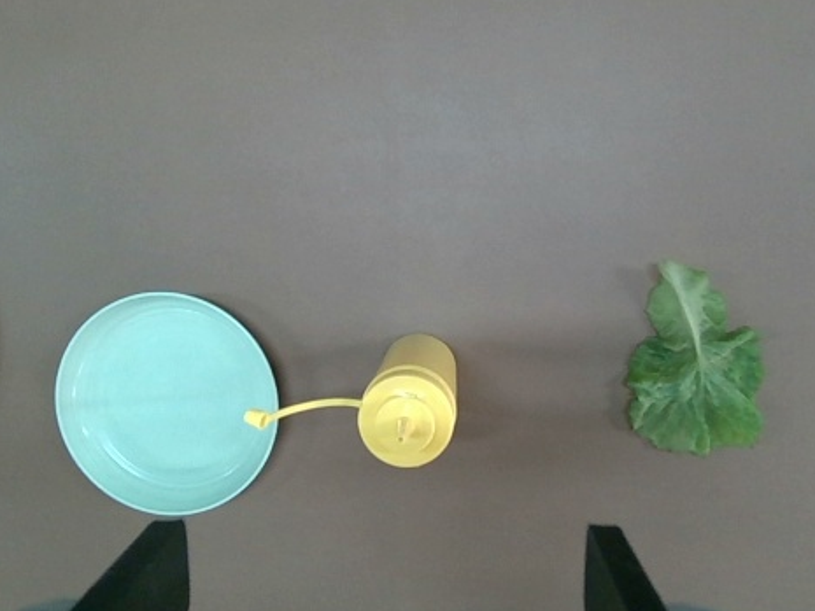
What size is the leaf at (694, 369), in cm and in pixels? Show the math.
True size ≈ 15.7 cm
Edge pixels: (692, 452), (698, 270)
Size in the image = √((698 − 692)² + (452 − 270)²) = 182 px
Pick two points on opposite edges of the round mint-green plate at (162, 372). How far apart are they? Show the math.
True size ≈ 19.4 cm
Edge pixels: (56, 404), (276, 404)
Size in the image = 276 − 56 = 220 px
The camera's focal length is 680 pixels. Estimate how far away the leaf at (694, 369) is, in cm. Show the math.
Distance = focal length × true size / size in the image = 680 × 15.7 / 182 = 58.7 cm
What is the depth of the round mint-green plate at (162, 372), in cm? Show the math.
Distance = focal length × true size / size in the image = 680 × 19.4 / 220 = 60.0 cm
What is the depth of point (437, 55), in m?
0.567
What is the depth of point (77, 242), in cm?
60.0
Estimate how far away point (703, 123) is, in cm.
56.2
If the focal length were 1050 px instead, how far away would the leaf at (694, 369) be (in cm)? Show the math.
Distance = focal length × true size / size in the image = 1050 × 15.7 / 182 = 90.6 cm
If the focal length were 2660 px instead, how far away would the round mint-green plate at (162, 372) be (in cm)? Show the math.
Distance = focal length × true size / size in the image = 2660 × 19.4 / 220 = 234.6 cm
